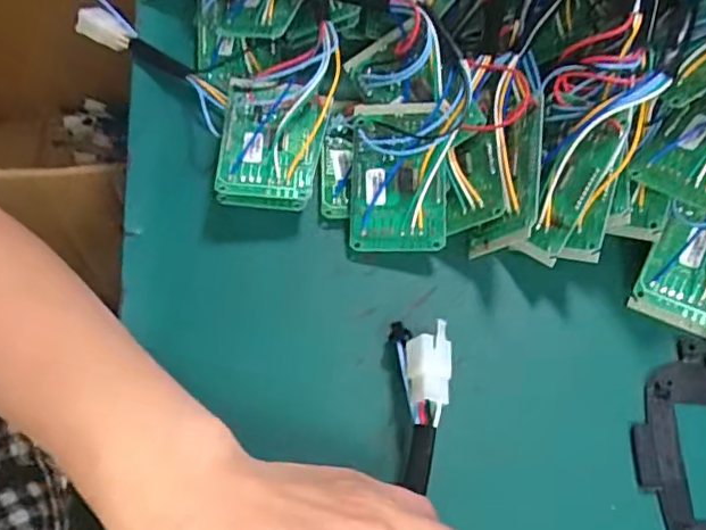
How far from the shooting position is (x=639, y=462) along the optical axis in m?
0.289

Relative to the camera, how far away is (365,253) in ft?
1.084

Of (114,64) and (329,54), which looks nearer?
(329,54)

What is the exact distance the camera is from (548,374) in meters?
0.308

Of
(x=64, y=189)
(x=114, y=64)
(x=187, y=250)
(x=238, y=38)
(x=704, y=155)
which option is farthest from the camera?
(x=114, y=64)

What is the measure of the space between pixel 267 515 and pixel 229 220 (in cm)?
17.1

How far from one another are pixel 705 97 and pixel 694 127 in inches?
0.60

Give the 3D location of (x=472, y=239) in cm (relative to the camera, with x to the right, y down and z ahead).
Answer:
(6.2, -1.3, 32.9)

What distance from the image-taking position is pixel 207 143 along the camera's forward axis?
1.183 ft

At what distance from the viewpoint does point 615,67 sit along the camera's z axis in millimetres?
311

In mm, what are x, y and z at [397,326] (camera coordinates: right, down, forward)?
(21, 30, 305)

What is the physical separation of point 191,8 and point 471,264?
0.824 ft

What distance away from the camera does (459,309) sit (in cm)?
32.1

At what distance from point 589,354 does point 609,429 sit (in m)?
0.037

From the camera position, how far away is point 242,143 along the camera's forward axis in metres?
0.342

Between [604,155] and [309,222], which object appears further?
[309,222]

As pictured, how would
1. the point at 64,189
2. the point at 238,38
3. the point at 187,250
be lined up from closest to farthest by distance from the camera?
the point at 187,250 → the point at 238,38 → the point at 64,189

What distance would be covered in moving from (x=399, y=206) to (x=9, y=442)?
0.224 metres

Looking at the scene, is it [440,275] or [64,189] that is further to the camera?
[64,189]

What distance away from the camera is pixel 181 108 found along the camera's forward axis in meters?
0.377

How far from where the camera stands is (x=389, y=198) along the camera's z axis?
0.333 metres

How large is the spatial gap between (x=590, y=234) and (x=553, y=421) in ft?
0.303

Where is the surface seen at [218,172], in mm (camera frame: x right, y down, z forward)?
(-70, -48, 335)
